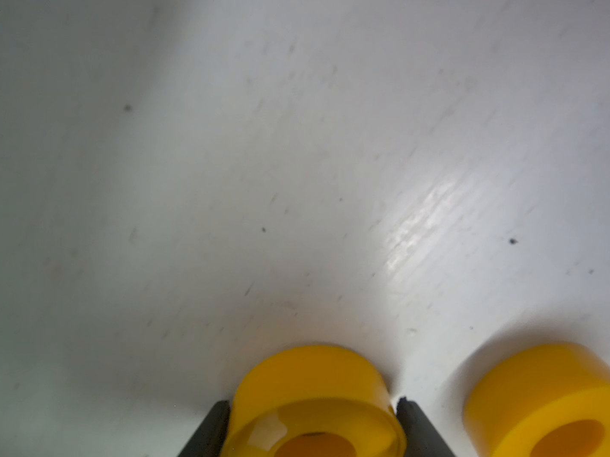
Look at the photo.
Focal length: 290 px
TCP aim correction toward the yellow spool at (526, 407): right 5.9 centimetres, up 1.1 centimetres
